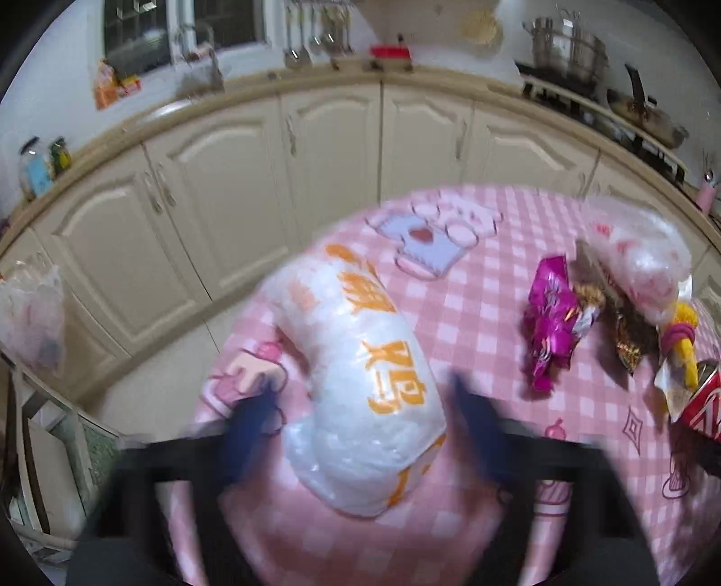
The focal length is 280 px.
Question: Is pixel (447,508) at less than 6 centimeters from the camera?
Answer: No.

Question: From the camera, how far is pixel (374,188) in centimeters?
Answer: 118.0 centimeters.

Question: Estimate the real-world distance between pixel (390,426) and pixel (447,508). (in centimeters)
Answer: 5.9 centimeters.

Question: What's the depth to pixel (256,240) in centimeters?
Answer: 94.3 centimeters.

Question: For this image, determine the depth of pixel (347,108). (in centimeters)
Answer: 82.1 centimeters.

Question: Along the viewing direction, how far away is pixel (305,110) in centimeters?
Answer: 73.2 centimeters.

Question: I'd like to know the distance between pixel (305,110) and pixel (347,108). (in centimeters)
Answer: 17.5 centimeters.

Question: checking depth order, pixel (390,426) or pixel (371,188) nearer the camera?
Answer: Pixel (390,426).

